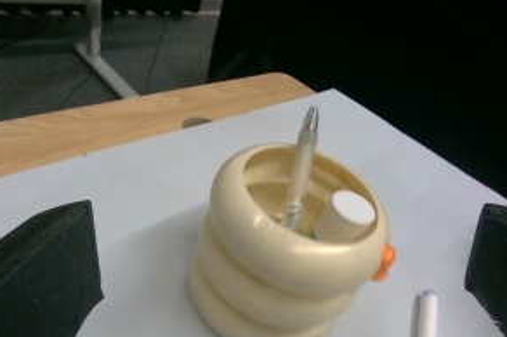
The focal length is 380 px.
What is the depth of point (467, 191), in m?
0.460
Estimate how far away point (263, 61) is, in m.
1.388
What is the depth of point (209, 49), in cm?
219.9
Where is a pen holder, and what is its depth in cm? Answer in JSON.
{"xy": [275, 280], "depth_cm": 18.1}
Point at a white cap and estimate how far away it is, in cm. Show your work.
Pixel: (348, 218)
Edges: (325, 209), (362, 232)
Size in the image = √((362 − 325)² + (232 − 209)²) = 44 px
True size ≈ 2.3 cm
Distance from the camera = focal length × true size / size in the image = 380 × 2.3 / 44 = 19.9 cm
